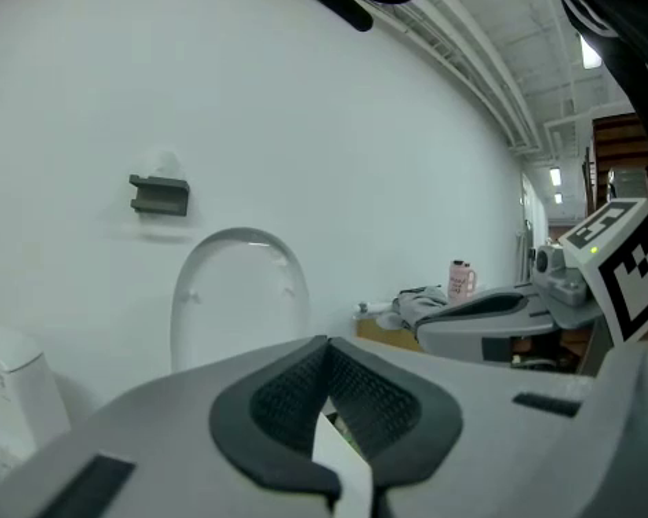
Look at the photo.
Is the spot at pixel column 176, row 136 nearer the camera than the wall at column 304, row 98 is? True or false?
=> true
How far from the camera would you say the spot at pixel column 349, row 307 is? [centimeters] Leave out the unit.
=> 93
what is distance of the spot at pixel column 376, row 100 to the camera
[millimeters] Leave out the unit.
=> 926
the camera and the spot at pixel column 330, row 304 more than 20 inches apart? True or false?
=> true
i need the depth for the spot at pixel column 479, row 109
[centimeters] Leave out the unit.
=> 167
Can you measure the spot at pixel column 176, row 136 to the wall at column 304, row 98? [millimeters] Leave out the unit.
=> 538
